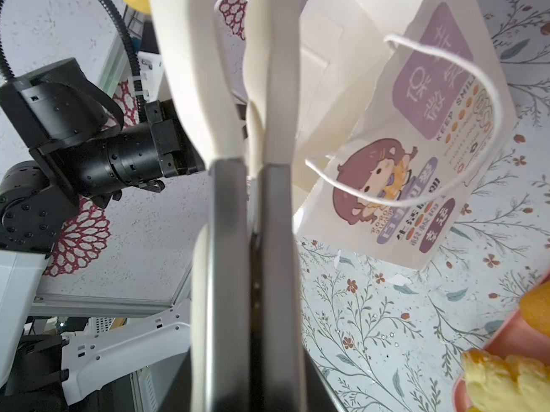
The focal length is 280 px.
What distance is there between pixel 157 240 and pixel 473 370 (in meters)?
0.661

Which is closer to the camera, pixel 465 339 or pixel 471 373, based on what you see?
pixel 471 373

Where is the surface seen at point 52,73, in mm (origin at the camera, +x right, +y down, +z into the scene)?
(-184, -102, 209)

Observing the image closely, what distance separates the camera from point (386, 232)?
30.1cm

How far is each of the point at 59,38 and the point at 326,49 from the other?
0.461 m

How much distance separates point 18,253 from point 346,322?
42.9cm

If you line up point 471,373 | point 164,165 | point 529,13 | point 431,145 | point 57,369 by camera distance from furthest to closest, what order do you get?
point 529,13, point 57,369, point 471,373, point 431,145, point 164,165

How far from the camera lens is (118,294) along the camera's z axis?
2.408 feet

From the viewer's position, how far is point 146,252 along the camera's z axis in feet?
2.374

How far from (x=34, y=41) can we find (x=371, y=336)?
2.255ft

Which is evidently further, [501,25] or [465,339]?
[501,25]

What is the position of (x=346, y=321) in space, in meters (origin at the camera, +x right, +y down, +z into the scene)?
(0.107, 0.164, 0.460)

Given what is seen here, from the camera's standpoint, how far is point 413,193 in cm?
28.8

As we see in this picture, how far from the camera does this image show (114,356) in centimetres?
38.4

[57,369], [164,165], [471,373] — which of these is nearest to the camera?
[164,165]

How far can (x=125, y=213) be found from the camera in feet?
2.117

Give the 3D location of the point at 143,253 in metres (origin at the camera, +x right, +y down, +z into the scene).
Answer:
(-0.348, 0.116, 0.719)

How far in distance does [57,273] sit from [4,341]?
401 mm

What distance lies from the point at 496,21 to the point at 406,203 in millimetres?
320

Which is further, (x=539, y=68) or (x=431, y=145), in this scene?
(x=539, y=68)

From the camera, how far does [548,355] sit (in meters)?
0.312

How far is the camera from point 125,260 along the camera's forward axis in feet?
2.302

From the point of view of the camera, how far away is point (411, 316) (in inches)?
15.83
